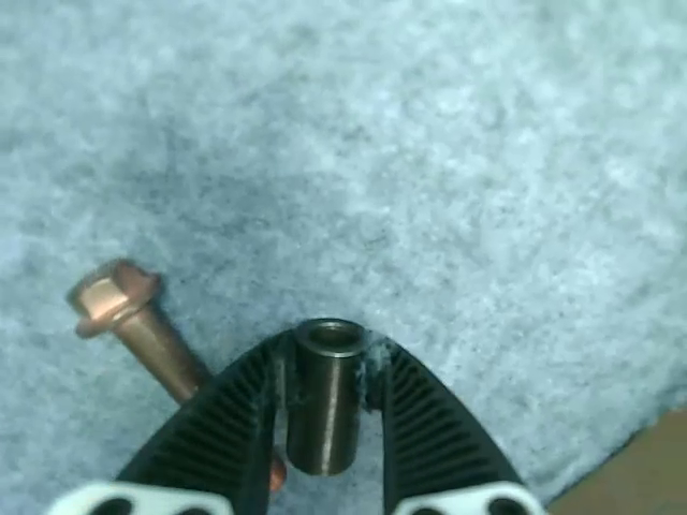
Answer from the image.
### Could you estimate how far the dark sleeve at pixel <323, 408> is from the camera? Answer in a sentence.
The distance from the camera to the dark sleeve at pixel <323, 408> is 10.8 cm.

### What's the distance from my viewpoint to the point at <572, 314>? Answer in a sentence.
The photo places the point at <572, 314> at a depth of 11.6 cm.

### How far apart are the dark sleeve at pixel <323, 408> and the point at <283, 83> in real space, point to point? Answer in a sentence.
The vector from the dark sleeve at pixel <323, 408> to the point at <283, 83> has a length of 6.9 cm.

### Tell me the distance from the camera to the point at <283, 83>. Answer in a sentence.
Relative to the camera, the point at <283, 83> sits at a depth of 9.7 cm.

